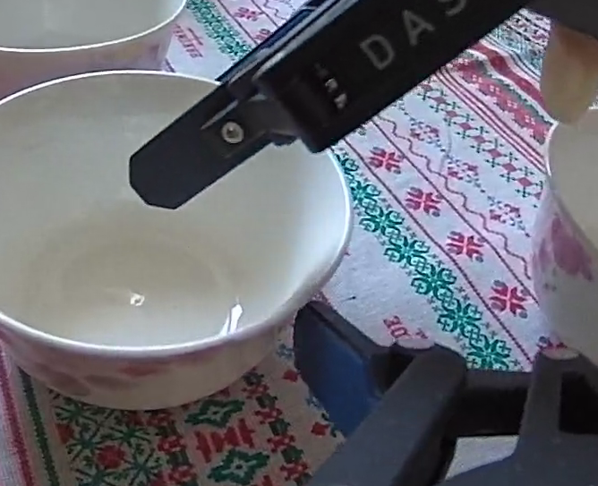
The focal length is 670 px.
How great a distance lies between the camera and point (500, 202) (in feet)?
0.92

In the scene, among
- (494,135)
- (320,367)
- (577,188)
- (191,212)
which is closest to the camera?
(320,367)

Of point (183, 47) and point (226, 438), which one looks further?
point (183, 47)

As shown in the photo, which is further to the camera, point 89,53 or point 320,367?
point 89,53

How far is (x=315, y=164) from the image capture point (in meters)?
0.18

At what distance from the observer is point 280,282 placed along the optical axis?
0.17 metres

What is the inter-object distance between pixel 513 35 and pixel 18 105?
346mm

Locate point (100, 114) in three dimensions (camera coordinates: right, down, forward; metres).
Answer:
(-0.060, -0.039, 0.193)

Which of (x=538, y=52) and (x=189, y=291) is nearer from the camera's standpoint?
(x=189, y=291)

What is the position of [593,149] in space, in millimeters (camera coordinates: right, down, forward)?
(126, -34, 260)

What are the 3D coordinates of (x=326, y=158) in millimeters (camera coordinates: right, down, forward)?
(7, -22, 176)

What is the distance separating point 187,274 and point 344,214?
0.186 ft

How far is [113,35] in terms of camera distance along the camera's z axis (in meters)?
0.29

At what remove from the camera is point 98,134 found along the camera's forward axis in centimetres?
19.3

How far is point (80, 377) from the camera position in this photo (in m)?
0.13

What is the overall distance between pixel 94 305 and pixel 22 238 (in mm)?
28

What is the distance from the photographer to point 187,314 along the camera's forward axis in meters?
0.19

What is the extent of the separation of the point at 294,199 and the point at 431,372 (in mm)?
90

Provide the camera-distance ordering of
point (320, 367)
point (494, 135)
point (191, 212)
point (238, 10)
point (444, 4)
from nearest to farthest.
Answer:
point (444, 4) → point (320, 367) → point (191, 212) → point (494, 135) → point (238, 10)

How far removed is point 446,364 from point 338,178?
7.6cm

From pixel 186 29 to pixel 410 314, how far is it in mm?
205

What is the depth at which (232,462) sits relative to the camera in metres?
0.17

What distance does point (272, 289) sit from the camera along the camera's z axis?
17.7 cm
